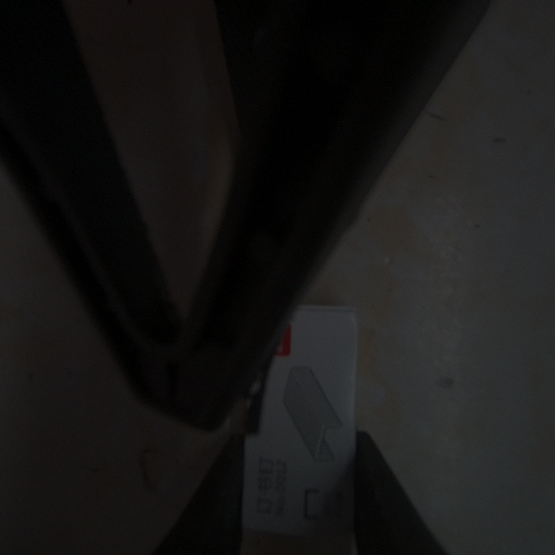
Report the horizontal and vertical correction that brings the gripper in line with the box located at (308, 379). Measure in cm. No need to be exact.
To aim the arm at the box located at (308, 379), jog it 0cm to the right and 3cm up.
